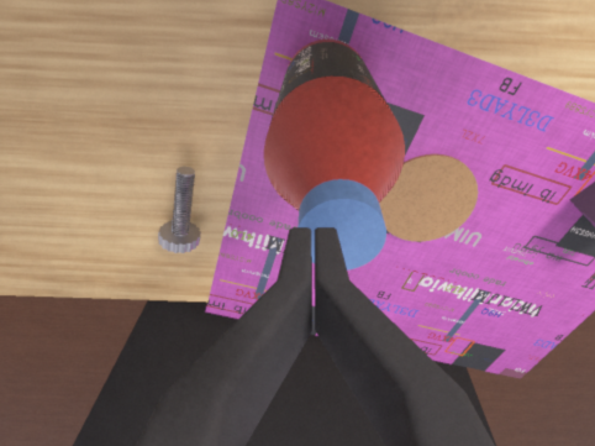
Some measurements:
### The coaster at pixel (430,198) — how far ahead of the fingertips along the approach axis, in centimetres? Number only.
21.0

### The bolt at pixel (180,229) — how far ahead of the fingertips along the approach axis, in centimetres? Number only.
19.2

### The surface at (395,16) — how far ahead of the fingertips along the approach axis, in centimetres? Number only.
21.3

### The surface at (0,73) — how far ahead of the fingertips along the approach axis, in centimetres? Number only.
21.7

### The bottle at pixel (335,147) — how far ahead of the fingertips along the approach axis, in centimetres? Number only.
4.3

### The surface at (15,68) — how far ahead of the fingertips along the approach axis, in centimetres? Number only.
21.7

